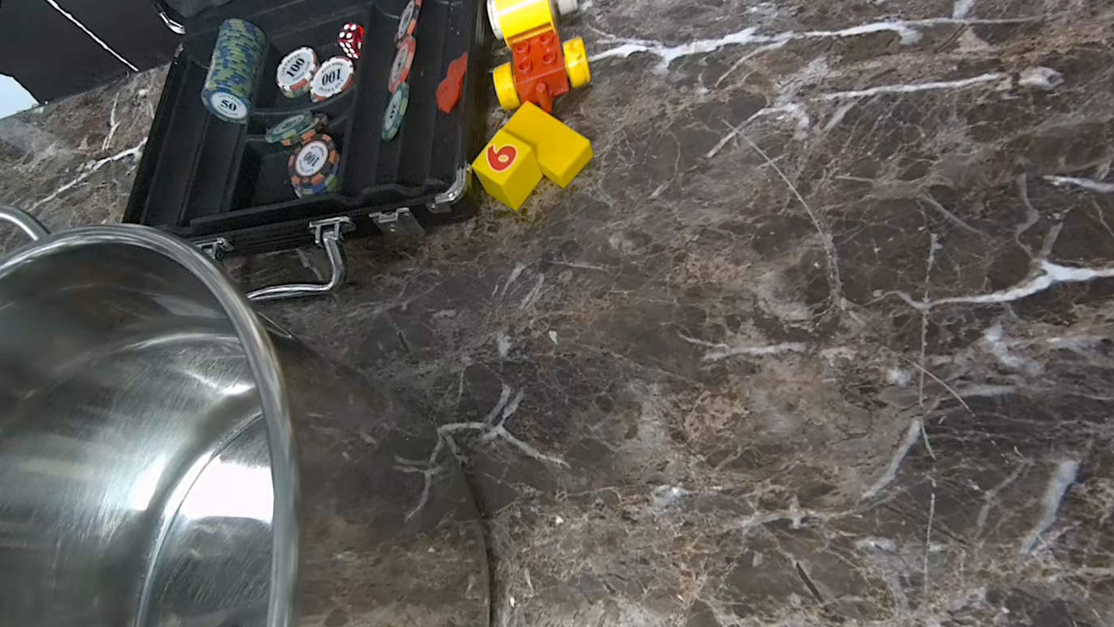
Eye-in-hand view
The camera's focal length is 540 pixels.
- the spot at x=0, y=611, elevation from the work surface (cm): 9
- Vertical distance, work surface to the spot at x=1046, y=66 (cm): 0
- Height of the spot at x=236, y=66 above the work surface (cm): 4
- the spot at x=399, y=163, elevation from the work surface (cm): 2
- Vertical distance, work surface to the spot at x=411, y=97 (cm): 2
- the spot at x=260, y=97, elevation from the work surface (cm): 2
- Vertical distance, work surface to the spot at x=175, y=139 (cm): 3
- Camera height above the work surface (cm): 29
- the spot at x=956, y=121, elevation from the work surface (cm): 0
